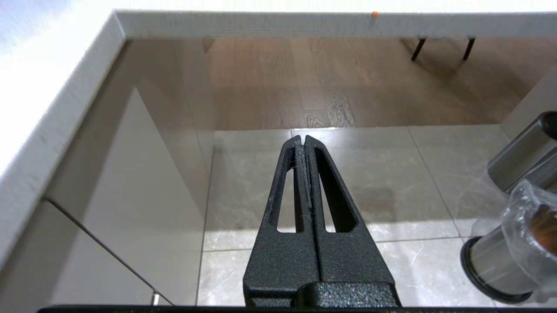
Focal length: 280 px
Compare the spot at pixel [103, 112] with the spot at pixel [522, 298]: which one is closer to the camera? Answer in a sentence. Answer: In the depth comparison of the spot at pixel [103, 112] and the spot at pixel [522, 298], the closer one is the spot at pixel [103, 112].
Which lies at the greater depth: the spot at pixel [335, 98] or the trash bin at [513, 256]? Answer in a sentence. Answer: As for the spot at pixel [335, 98] and the trash bin at [513, 256], the farther away is the spot at pixel [335, 98].
